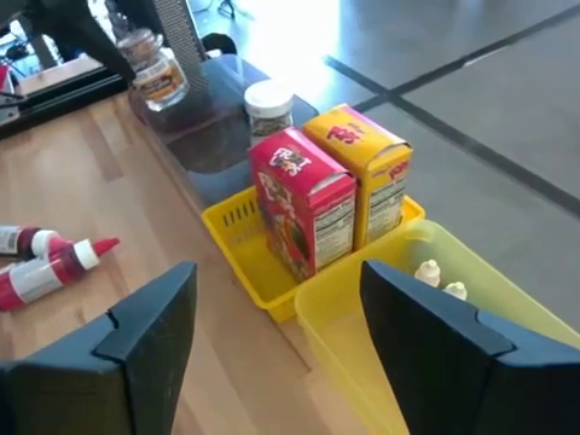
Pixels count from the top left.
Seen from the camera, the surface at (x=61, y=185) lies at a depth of 46 centimetres.
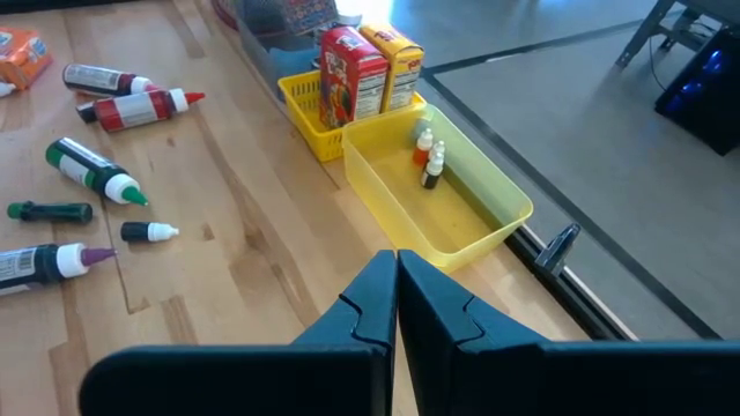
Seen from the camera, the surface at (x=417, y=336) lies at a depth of 9 centimetres.
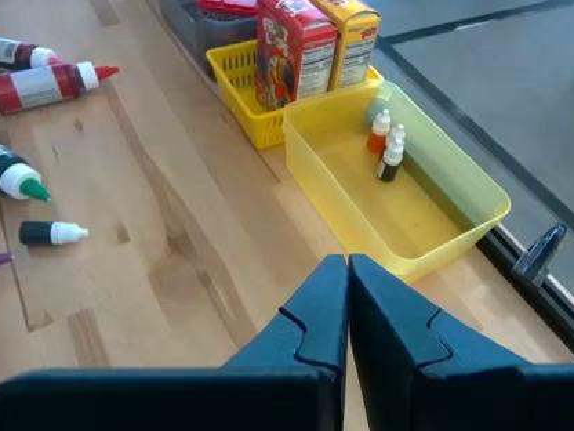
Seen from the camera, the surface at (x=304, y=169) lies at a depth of 40 centimetres.
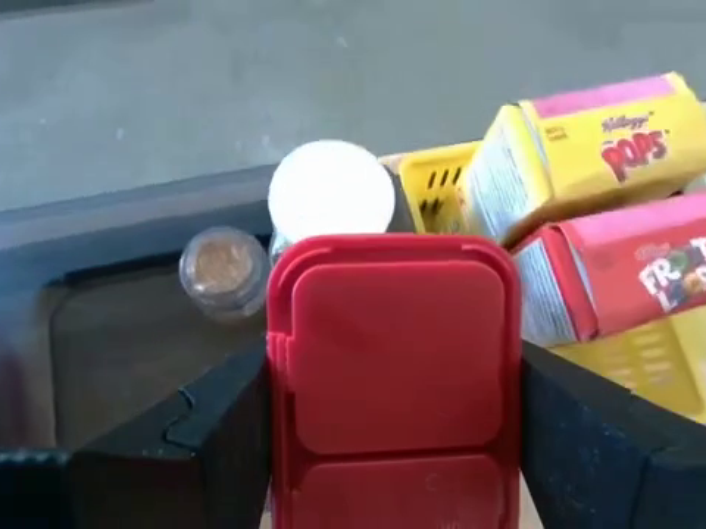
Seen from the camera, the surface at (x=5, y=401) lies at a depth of 22 centimetres.
